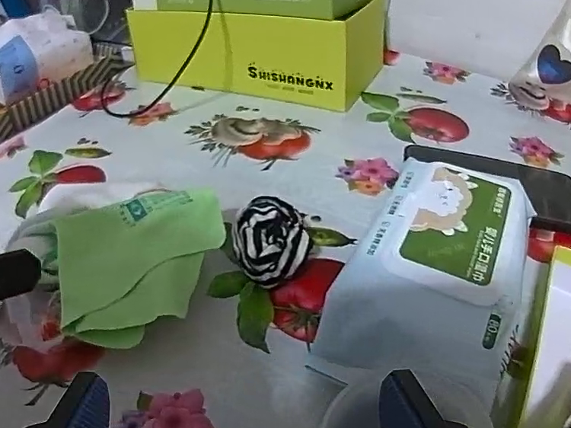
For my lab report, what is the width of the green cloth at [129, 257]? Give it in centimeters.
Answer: About 8.4 cm.
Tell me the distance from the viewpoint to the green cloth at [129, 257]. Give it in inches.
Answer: About 10.2 in.
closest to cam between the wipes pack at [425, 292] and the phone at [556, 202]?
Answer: The wipes pack.
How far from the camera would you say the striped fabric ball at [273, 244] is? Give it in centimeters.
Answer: About 28.4 cm.
